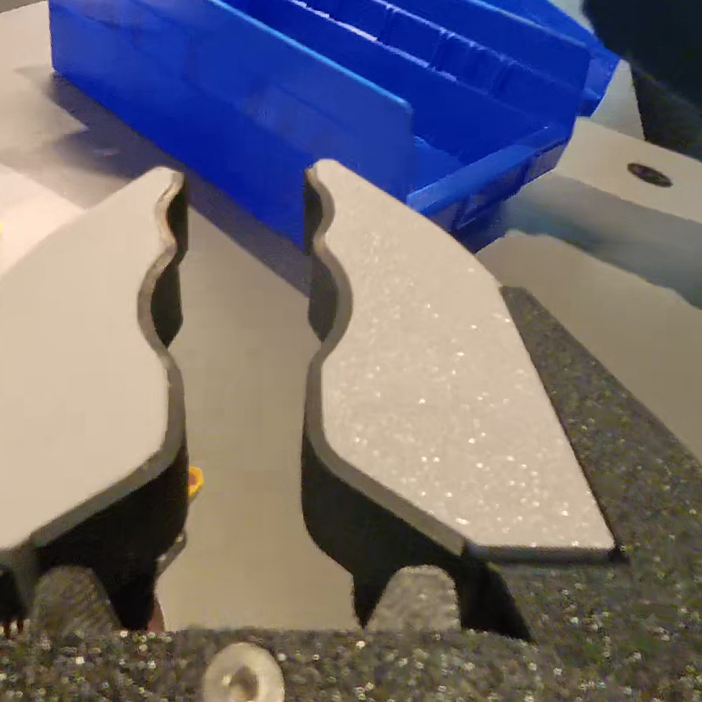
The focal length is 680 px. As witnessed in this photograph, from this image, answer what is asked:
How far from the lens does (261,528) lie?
236 millimetres

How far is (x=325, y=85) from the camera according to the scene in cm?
28.4

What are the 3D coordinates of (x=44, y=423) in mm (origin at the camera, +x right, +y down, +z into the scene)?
(-34, 8, 74)

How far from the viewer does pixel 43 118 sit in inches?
14.52

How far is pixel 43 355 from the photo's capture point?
80 mm

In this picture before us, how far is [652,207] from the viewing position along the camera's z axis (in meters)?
0.518

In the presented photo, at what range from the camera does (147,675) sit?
0.054m

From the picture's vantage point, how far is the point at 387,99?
268 millimetres

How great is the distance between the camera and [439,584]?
66 millimetres

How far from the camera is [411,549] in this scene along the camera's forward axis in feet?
0.237
